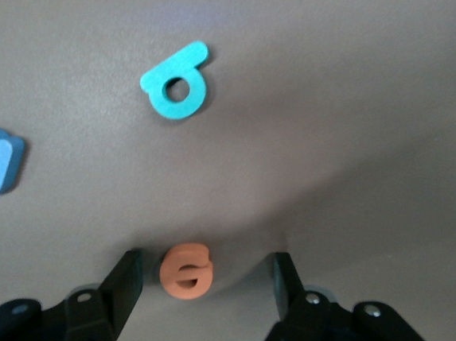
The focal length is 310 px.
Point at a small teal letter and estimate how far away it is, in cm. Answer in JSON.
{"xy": [181, 64], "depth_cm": 12.7}
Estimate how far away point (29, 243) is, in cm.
15.2
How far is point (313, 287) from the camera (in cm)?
15.5
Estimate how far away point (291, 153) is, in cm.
14.2
